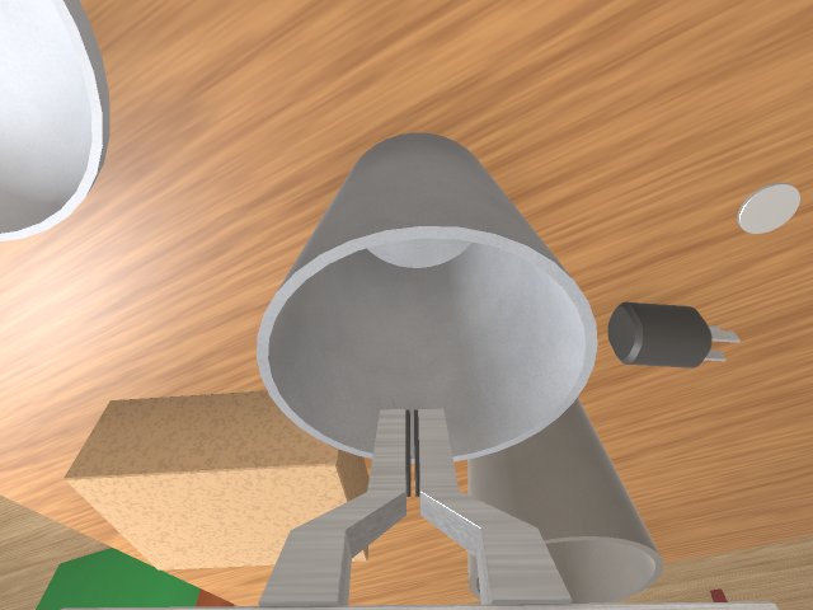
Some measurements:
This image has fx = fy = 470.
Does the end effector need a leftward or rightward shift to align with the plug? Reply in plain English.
Confirmed: right.
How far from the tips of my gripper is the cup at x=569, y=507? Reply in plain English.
About 8.2 cm from the cup at x=569, y=507.
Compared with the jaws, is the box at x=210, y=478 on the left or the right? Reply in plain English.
Left, judging by the image.
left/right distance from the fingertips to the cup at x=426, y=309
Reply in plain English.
0.7 cm right, roughly.
